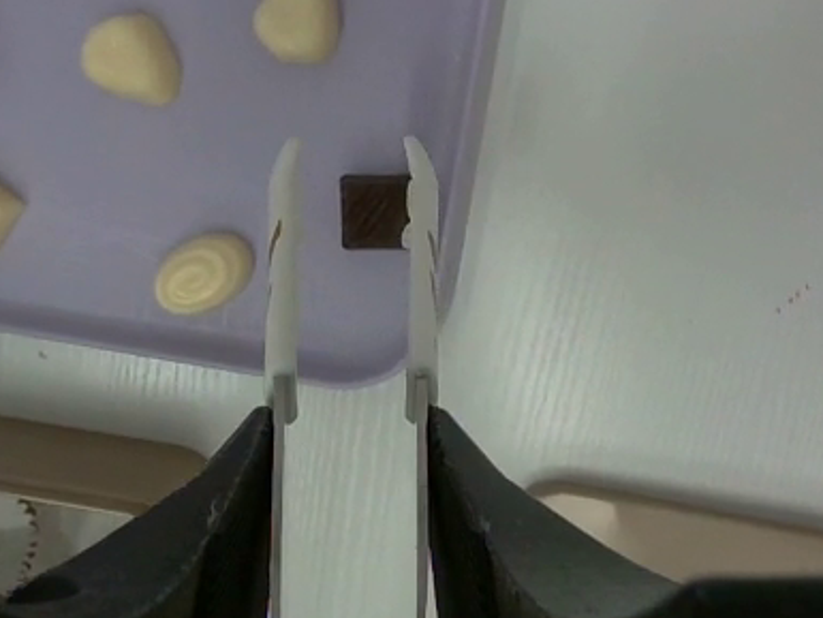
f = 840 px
In the photo, the cream heart near (129, 50) appears, relative to the dark square near (375, 212), more to the left.
In this shot, the vertical image direction of the dark square near (375, 212) with respect to the cream heart near (129, 50) is down.
